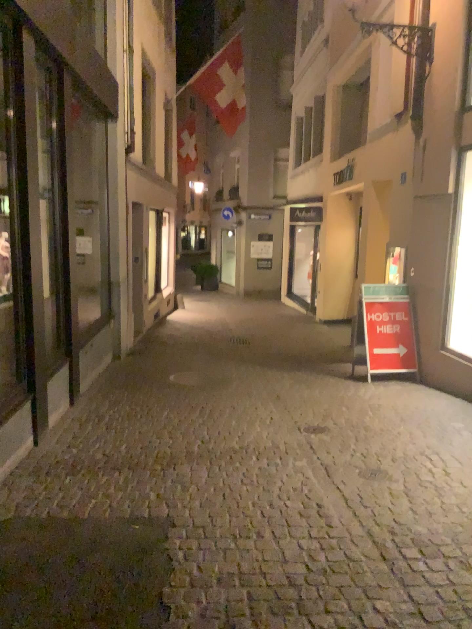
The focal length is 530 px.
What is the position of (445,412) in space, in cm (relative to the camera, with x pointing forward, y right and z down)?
(491, 196, 98)

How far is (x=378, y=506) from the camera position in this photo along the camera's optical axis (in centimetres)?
319

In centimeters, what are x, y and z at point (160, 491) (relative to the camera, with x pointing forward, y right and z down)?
(327, -47, 114)

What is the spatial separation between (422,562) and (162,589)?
4.21 ft

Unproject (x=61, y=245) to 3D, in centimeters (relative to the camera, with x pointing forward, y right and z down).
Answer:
(475, -157, -56)

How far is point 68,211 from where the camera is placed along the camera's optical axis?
4859mm

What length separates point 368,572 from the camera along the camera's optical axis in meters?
2.51

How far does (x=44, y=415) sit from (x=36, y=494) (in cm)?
117

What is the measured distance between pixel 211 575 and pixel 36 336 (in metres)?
2.37

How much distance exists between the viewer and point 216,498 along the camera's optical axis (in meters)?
3.21

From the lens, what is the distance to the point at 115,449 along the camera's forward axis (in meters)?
3.92

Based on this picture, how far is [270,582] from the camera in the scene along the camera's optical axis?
7.86 feet

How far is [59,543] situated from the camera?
104 inches

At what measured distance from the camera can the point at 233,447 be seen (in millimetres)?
4090

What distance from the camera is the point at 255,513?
9.98 ft

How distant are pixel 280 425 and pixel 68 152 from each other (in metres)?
3.14

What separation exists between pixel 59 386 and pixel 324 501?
2639 millimetres
